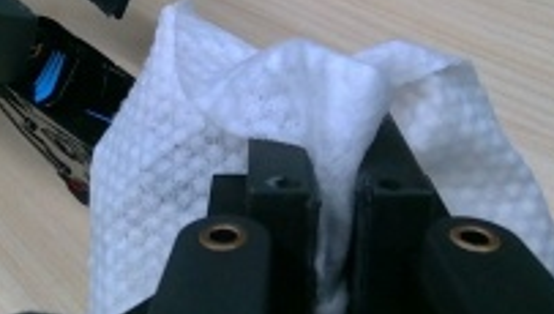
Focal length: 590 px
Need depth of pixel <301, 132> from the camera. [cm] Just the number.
9.2
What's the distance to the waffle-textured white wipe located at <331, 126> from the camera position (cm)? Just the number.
9.0
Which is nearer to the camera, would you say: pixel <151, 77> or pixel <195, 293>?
pixel <195, 293>
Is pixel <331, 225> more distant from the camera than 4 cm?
yes
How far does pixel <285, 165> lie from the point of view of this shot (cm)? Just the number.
8.4
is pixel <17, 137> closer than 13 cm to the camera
no
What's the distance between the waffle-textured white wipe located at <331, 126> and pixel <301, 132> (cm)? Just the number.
0.5
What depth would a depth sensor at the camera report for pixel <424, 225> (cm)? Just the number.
7.7
